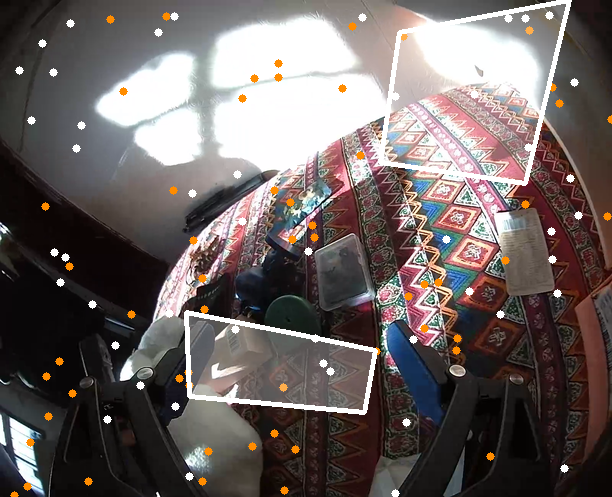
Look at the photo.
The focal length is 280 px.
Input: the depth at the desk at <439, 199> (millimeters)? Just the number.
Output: 204
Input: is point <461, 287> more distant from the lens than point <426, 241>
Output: no
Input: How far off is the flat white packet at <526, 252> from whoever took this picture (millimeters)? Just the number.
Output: 136
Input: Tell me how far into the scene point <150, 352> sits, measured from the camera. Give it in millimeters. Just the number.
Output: 294
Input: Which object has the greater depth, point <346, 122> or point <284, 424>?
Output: point <346, 122>
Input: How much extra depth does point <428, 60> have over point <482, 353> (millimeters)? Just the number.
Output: 181
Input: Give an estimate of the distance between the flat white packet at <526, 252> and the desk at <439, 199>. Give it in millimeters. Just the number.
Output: 94
